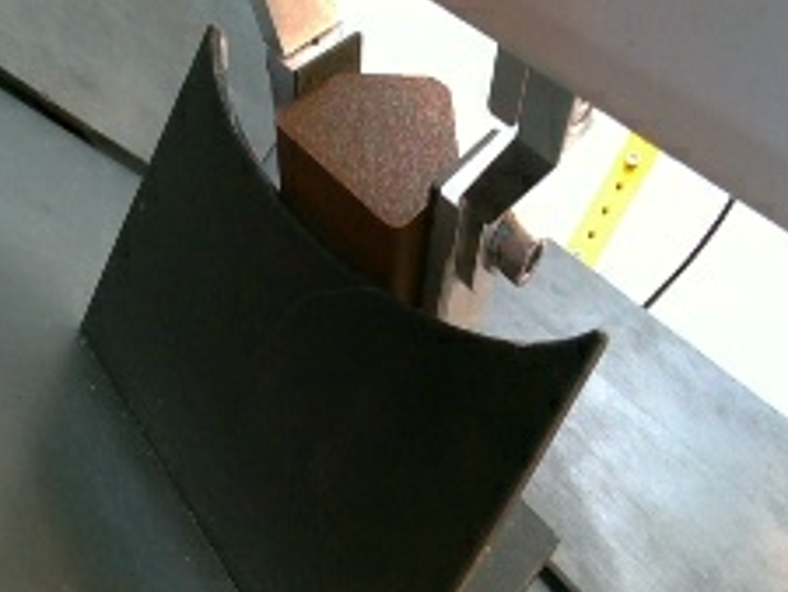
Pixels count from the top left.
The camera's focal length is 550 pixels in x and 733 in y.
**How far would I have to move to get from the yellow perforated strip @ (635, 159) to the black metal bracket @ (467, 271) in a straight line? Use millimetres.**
457 mm

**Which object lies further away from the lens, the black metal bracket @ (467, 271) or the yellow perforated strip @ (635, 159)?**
the yellow perforated strip

